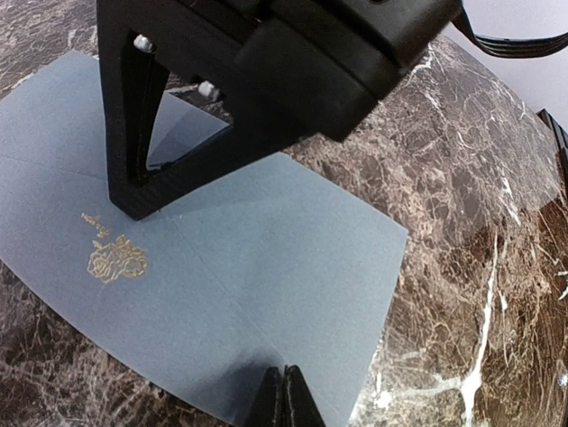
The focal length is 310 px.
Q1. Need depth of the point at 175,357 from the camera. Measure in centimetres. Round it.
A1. 9 centimetres.

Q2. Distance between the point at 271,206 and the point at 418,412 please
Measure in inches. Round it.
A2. 4 inches.

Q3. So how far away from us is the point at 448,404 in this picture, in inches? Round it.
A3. 4 inches.

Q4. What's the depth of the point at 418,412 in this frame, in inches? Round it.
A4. 4 inches.

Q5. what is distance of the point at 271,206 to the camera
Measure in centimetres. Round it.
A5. 13 centimetres.

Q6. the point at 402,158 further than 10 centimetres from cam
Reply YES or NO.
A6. YES.

